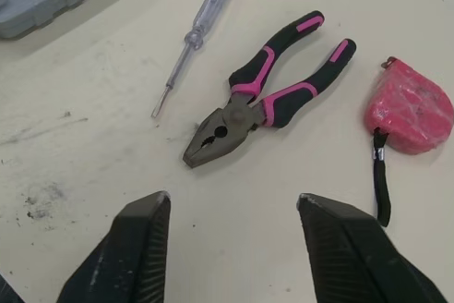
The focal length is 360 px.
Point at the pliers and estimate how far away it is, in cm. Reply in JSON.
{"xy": [227, 127], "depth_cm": 22.2}
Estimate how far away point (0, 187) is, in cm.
20.3
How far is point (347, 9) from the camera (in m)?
0.296
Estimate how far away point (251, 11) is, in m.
0.277
